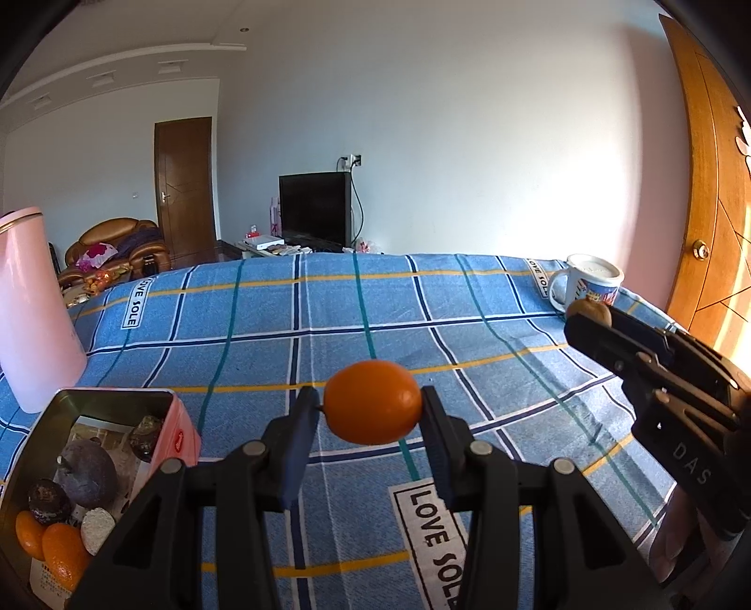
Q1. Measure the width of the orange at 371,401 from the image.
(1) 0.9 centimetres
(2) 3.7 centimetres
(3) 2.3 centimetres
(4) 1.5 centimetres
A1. 2

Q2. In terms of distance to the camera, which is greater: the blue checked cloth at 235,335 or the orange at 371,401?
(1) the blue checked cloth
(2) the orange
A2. 1

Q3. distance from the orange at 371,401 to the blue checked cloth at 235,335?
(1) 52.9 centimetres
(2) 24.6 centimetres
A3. 2

